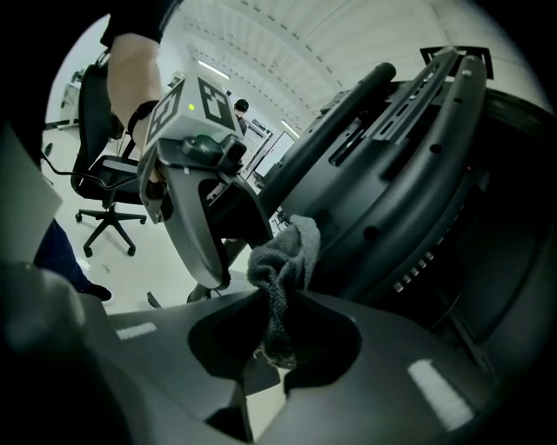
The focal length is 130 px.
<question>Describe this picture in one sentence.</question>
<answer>A wide-angle view from a gripper shows a grey cloth between its jaws, with a second hand-held gripper bearing black-and-white markers, a large dark ridged plastic object and an office chair in a bright room.</answer>
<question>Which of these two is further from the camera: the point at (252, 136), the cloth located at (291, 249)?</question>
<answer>the point at (252, 136)</answer>
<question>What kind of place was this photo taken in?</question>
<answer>It was taken in a bright indoor room with a white ceiling, strip lights and a pale floor.</answer>
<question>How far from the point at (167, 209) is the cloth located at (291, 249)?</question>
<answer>10.5 cm</answer>
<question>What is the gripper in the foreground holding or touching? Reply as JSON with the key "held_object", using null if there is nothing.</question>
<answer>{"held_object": "grey cloth"}</answer>
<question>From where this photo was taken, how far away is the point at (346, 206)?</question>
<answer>22.4 cm</answer>
